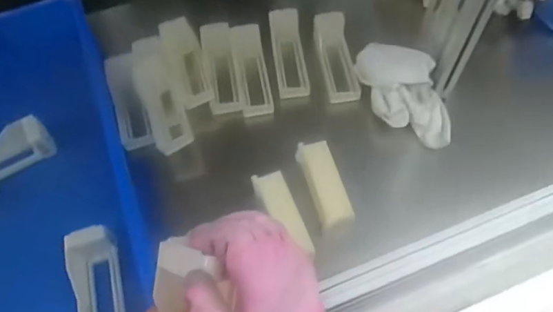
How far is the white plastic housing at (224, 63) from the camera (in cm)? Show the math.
Edges: (211, 23), (227, 113)
True size ~ 15.1 cm
Apparent size = sqrt((227 - 211)**2 + (113 - 23)**2) = 91 px
Focal length ~ 410 px
Distance = focal length * true size / apparent size = 410 * 15.1 / 91 = 68.0 cm
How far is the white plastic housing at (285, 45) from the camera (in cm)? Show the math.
Edges: (282, 9), (296, 97)
True size ~ 15.5 cm
Apparent size = sqrt((296 - 282)**2 + (97 - 9)**2) = 89 px
Distance = focal length * true size / apparent size = 410 * 15.5 / 89 = 71.4 cm
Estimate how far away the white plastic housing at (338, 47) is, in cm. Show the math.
Edges: (325, 12), (346, 102)
True size ~ 15.6 cm
Apparent size = sqrt((346 - 325)**2 + (102 - 12)**2) = 92 px
Distance = focal length * true size / apparent size = 410 * 15.6 / 92 = 69.5 cm
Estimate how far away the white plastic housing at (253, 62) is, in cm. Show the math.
Edges: (242, 25), (259, 115)
True size ~ 15.5 cm
Apparent size = sqrt((259 - 242)**2 + (115 - 25)**2) = 92 px
Distance = focal length * true size / apparent size = 410 * 15.5 / 92 = 69.1 cm
